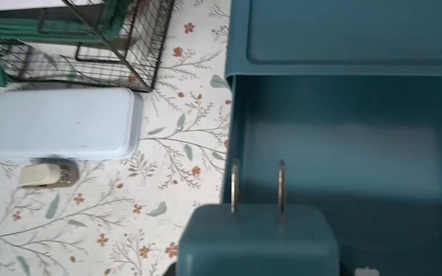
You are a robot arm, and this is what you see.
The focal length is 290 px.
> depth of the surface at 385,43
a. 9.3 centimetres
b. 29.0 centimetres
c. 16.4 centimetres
c.
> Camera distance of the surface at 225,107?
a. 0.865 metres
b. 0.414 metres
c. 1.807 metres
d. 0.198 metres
b.
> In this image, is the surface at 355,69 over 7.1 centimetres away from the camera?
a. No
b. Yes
b.
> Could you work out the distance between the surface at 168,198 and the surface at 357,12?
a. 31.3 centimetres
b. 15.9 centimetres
a.
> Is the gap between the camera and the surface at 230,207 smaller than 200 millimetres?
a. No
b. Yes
b.
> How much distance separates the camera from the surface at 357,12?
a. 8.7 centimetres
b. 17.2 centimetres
b.
